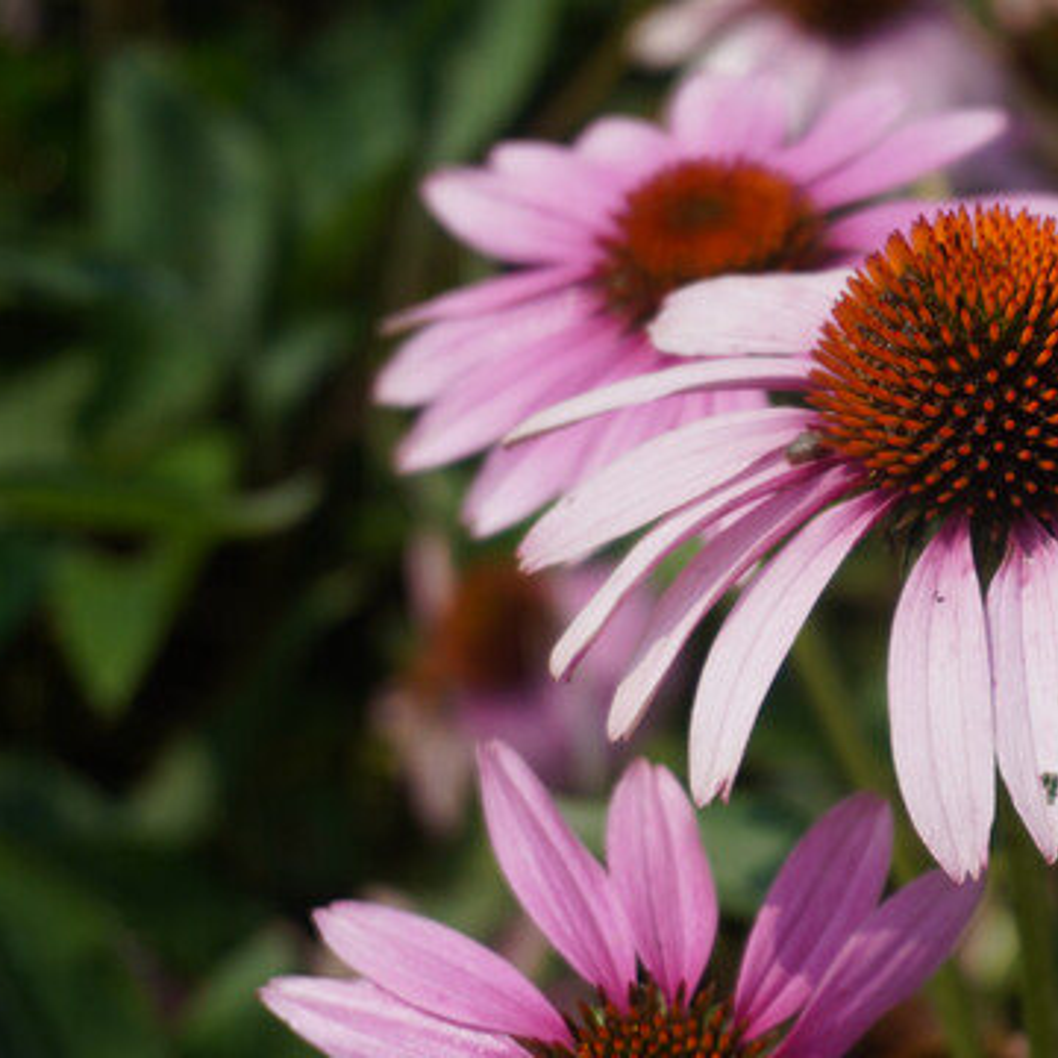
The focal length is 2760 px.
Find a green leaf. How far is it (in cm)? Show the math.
Position in the image: (116, 615)
Edge pixels: (89, 703), (148, 548)
Size in the image = sqrt((148 - 89)^2 + (703 - 548)^2) = 166 px
Real size ≈ 2.9 cm
Depth = focal length * real size / size in the image = 2760 * 2.9 / 166 = 48.2 cm
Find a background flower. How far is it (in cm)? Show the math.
Position in the image: (636, 260)
Edge pixels: (401, 448), (988, 113)
Size in the image = sqrt((988 - 401)^2 + (448 - 113)^2) = 676 px
Real size ≈ 7.8 cm
Depth = focal length * real size / size in the image = 2760 * 7.8 / 676 = 31.8 cm
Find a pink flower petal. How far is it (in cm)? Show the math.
Position in the image: (944, 703)
Edge pixels: (938, 530), (956, 880)
Size in the image = sqrt((956 - 938)^2 + (880 - 530)^2) = 350 px
Real size ≈ 3.2 cm
Depth = focal length * real size / size in the image = 2760 * 3.2 / 350 = 25.2 cm
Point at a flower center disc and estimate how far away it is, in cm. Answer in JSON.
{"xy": [988, 365], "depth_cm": 28.1}
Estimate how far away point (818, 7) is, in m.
0.578
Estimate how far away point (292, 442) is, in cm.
57.4
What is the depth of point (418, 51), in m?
0.564
